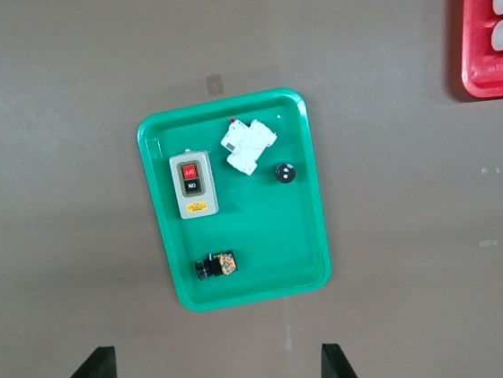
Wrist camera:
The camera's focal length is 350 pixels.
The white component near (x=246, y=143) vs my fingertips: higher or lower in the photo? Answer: higher
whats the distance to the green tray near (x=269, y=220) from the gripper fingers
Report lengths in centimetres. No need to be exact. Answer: 43cm
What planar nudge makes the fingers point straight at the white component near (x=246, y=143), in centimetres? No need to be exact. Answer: right 2cm / up 15cm
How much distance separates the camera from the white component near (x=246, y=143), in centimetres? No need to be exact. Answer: 53cm
